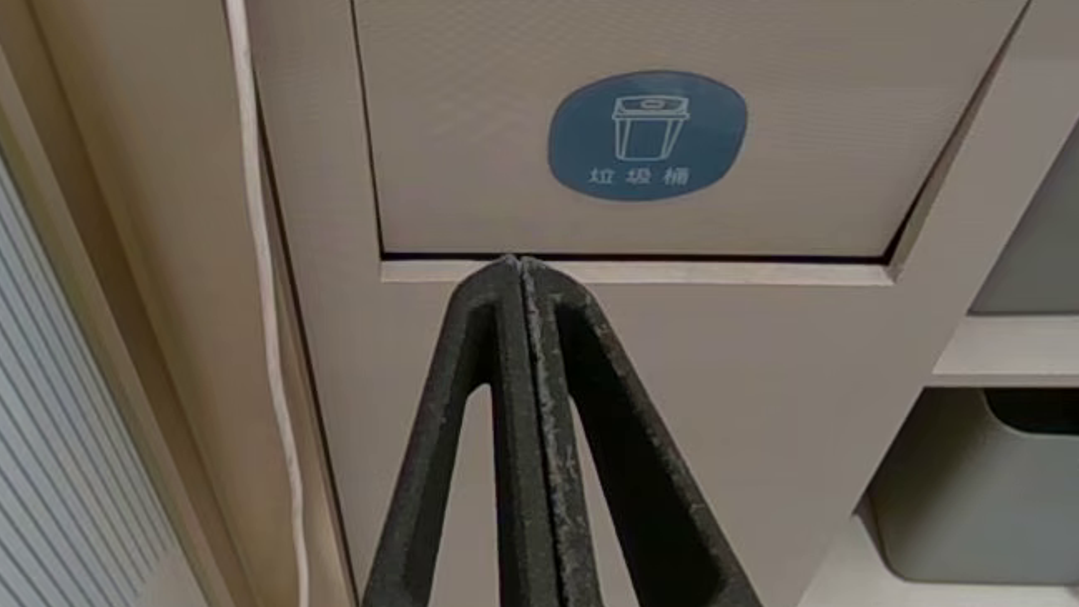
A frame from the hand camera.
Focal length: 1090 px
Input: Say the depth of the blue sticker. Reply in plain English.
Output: About 0.559 m.
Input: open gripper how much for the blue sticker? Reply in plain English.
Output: Around 0.101 m, I'd say.
